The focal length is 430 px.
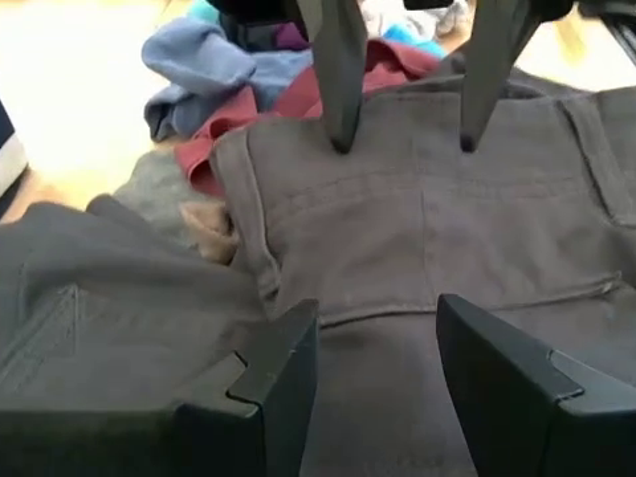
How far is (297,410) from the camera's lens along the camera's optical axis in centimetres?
7.7

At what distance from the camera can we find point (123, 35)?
0.43 metres

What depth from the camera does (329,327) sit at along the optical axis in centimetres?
12.6

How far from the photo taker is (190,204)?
9.04 inches

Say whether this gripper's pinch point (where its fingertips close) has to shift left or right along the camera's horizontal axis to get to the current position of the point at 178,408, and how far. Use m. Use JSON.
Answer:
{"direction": "left", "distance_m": 0.029}

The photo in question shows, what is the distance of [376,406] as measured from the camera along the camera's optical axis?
0.380ft

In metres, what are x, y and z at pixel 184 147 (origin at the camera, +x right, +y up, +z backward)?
(-0.076, 0.052, -0.251)

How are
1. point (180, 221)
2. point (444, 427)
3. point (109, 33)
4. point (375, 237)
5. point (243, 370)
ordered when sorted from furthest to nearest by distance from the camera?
point (109, 33)
point (180, 221)
point (375, 237)
point (444, 427)
point (243, 370)

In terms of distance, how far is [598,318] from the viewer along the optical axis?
158mm

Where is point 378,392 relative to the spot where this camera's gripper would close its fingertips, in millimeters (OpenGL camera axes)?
(0, -22, -8)

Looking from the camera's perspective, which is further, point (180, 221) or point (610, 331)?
point (180, 221)

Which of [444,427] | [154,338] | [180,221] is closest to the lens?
[444,427]

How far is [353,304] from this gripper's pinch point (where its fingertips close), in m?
0.02

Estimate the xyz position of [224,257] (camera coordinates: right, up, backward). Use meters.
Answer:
(-0.045, -0.009, -0.211)

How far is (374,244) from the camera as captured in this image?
14.0cm

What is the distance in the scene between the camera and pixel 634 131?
20.0 cm

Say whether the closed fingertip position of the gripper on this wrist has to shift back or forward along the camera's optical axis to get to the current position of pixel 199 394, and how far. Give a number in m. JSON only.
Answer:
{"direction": "back", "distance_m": 0.048}

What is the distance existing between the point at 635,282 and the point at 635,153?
70 millimetres

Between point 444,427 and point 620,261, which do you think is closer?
point 444,427

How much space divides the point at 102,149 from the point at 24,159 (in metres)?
0.05

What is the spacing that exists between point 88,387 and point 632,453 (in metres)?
0.16

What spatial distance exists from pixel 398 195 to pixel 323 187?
2.6 centimetres

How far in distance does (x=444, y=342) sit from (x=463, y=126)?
0.08m

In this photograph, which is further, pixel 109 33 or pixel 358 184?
pixel 109 33

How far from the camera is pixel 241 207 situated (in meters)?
0.15

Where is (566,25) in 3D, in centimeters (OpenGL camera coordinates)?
(25.6, 21.9, -42.5)

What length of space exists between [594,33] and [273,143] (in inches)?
16.68
